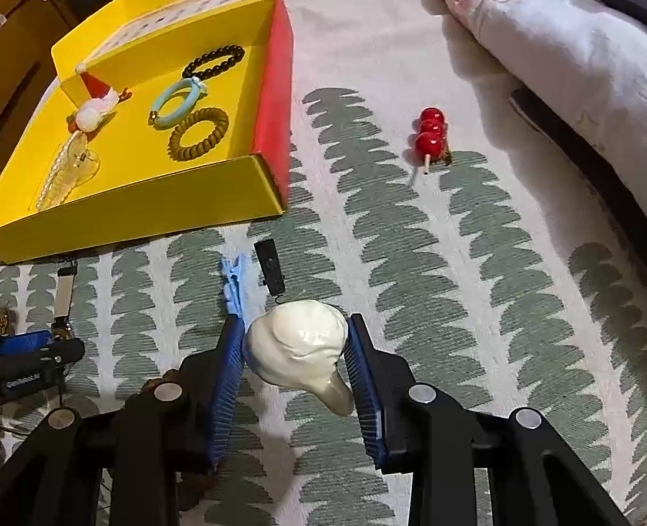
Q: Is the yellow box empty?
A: No, it holds several accessories.
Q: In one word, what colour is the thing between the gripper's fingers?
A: White
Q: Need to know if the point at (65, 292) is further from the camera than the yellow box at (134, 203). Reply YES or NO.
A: YES
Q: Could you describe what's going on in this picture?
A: A black two-fingered gripper with blue ridged pads is around a glossy white object above a cloth with a grey-green zigzag pattern. At the upper left, an open yellow box with a red side holds hair ties and other small accessories. A small item with shiny red balls lies on the cloth to the right.
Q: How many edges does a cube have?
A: Twelve edges
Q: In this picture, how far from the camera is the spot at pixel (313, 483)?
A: 172 mm
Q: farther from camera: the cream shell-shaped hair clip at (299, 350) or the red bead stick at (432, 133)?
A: The red bead stick
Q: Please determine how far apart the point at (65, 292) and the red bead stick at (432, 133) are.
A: 325 mm
